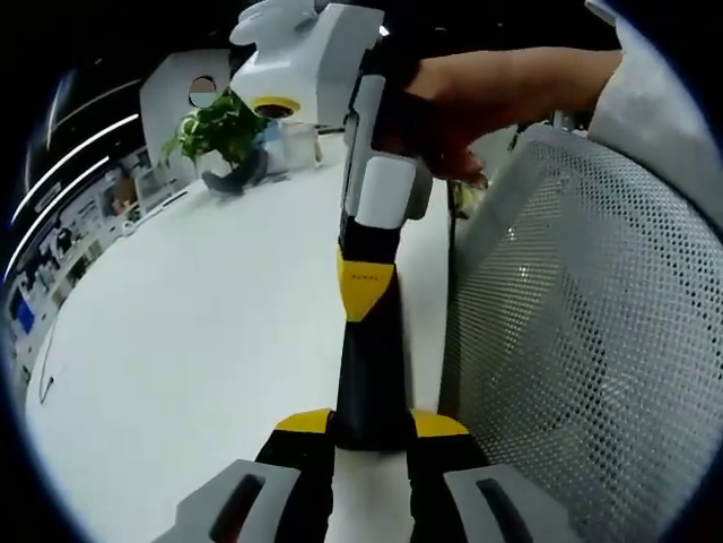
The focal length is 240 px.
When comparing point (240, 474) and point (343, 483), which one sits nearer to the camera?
point (240, 474)

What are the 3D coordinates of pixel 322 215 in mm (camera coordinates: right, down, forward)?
(-73, -106, 324)

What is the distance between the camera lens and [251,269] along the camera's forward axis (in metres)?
0.24

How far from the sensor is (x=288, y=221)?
32.1cm

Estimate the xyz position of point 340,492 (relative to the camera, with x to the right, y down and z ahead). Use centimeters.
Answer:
(-1.8, 11.0, 9.4)

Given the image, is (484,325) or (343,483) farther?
(484,325)

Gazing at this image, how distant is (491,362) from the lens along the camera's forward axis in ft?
0.44

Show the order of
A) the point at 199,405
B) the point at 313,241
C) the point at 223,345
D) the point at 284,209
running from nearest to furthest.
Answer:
the point at 199,405
the point at 223,345
the point at 313,241
the point at 284,209

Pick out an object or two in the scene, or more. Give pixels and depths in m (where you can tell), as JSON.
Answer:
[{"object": "potted plant", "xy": [226, 125], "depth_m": 0.399}, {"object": "remote", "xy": [369, 379], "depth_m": 0.127}, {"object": "white table", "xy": [192, 328], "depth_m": 0.182}, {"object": "pale sleeve", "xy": [667, 125]}]

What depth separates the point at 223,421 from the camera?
12.1 centimetres

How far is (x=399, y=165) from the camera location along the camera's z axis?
0.08m

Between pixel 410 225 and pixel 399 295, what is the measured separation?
12.4 cm

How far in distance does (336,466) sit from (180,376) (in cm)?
15.1

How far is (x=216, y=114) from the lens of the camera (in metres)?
0.37

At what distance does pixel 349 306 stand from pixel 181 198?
903mm

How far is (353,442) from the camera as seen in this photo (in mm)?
106

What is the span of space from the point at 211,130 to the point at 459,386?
0.70 meters

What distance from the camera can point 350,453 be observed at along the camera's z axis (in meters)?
0.11
